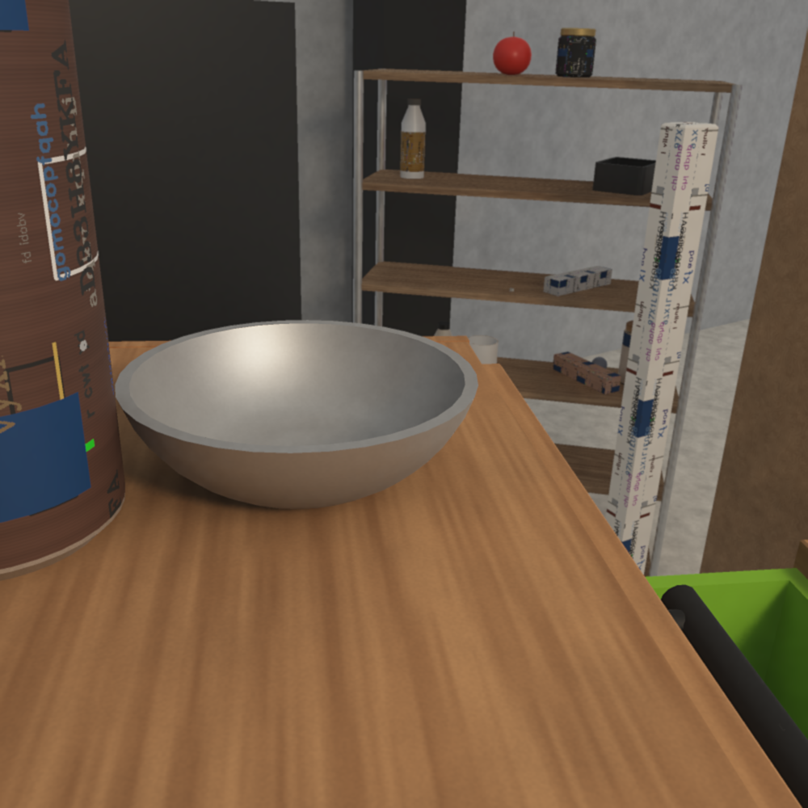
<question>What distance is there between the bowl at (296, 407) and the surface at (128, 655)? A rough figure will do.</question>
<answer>10 centimetres</answer>
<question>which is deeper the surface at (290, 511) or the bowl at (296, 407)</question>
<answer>the bowl at (296, 407)</answer>
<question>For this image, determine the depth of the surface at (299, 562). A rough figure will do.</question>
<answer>17 centimetres</answer>
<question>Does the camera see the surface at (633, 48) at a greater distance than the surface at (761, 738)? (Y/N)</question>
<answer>Y</answer>
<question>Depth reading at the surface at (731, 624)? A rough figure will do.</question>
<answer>35 centimetres</answer>
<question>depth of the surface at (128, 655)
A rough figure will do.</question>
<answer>14 centimetres</answer>
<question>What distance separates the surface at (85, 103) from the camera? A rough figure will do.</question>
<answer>84 centimetres</answer>
